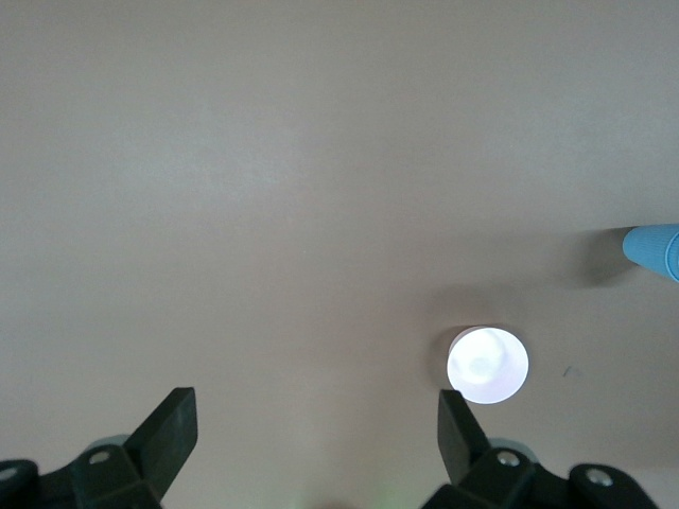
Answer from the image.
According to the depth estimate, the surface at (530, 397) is 657 millimetres from the camera.
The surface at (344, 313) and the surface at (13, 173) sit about 555 millimetres from each other.
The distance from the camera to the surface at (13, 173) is 628 millimetres.
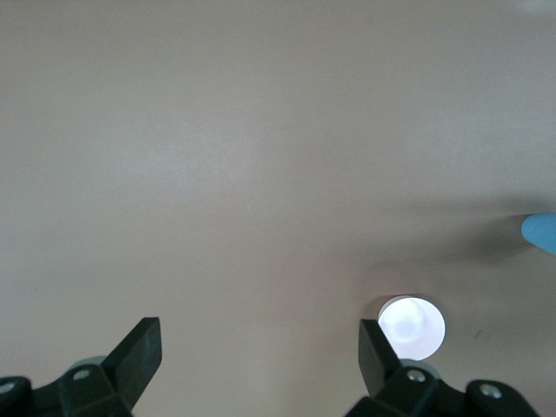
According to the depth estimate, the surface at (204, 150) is 631 millimetres from the camera.
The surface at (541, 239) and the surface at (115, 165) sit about 764 millimetres from each other.
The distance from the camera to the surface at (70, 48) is 625 millimetres.
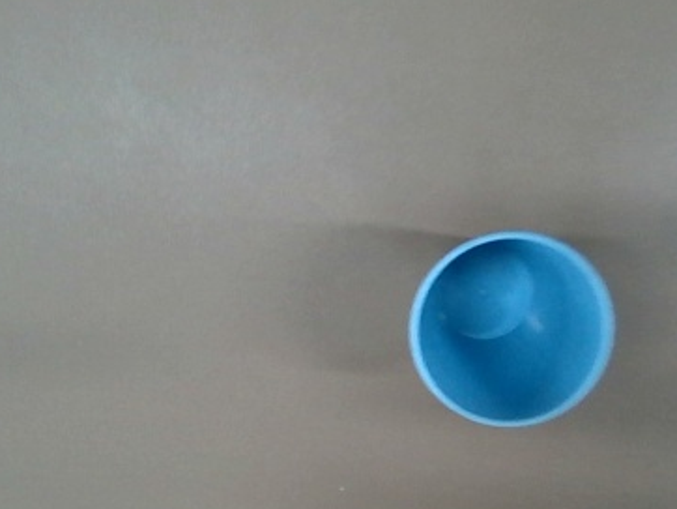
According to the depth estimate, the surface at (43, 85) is 410 millimetres from the camera.
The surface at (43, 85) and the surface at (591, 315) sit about 309 millimetres from each other.
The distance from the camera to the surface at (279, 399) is 418 millimetres.
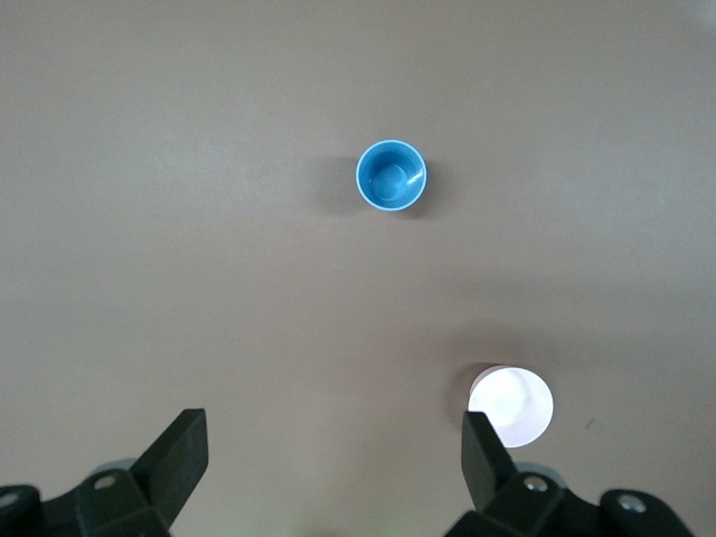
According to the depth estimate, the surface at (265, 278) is 641 millimetres from the camera.
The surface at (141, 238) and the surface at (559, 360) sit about 648 millimetres from each other.
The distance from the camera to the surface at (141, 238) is 639 millimetres.
